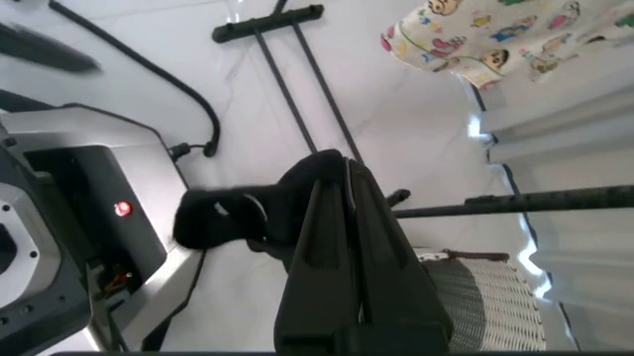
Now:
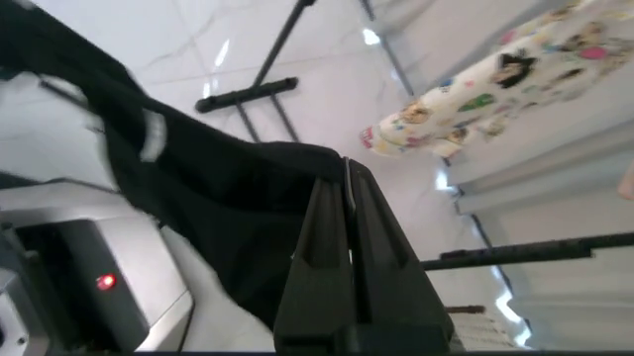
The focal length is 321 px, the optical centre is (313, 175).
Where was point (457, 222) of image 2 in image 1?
[486, 172]
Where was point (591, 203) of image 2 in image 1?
out of view
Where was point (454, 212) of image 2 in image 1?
[484, 160]
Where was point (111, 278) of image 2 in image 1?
[127, 205]
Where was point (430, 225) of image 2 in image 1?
[457, 173]
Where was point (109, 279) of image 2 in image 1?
[125, 206]
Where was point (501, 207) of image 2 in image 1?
[538, 156]
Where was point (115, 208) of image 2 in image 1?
[129, 136]
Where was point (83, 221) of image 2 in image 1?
[97, 147]
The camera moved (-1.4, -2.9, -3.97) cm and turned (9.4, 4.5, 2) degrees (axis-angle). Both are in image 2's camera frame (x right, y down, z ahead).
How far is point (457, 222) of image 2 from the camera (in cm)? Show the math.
Match in image 1: (486, 172)
Lens distortion: small
Without the rotation = (486, 172) rotated by (-9.4, -4.5, -2) degrees = (457, 219)
Disparity in y = 219 − 222 = -3 px, too small to triangulate
Estimated depth ≈ 142.5 cm
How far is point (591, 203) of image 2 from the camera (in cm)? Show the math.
Match in image 1: out of view, so can't triangulate
Estimated depth ≈ 109.1 cm
